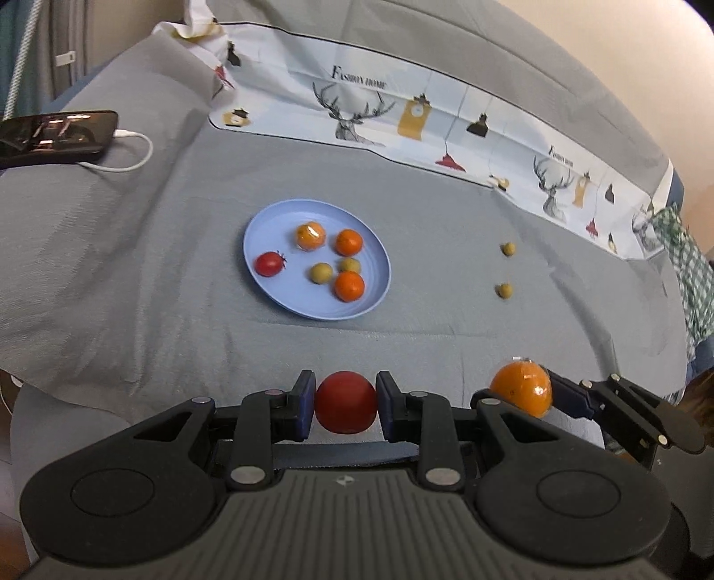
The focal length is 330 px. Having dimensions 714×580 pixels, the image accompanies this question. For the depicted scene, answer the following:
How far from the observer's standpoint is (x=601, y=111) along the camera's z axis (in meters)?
0.647

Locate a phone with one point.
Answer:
(54, 134)

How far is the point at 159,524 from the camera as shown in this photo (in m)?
0.041

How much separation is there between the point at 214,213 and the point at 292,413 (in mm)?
395

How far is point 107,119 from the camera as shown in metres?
0.229

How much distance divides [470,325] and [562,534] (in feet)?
1.498

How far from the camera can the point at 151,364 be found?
0.294 m

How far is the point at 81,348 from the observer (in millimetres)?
203

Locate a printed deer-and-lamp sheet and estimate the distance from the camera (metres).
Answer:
(402, 112), 0.666 metres

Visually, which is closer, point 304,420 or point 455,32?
point 304,420

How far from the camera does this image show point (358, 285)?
1.341ft

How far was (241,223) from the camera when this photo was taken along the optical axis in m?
0.427

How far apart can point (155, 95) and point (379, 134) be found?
0.494m

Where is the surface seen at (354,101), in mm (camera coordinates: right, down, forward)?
(14, -432, 635)

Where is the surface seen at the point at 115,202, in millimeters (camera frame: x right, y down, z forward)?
(-226, -94, 255)

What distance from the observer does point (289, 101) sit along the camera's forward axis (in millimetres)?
614

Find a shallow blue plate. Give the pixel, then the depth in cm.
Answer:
(268, 228), 42.8 cm

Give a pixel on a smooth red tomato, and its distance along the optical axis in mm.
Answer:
[346,402], 125 mm

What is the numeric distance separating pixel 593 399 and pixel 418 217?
1.536ft

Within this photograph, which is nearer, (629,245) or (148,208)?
(148,208)

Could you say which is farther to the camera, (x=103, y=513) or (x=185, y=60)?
(x=185, y=60)
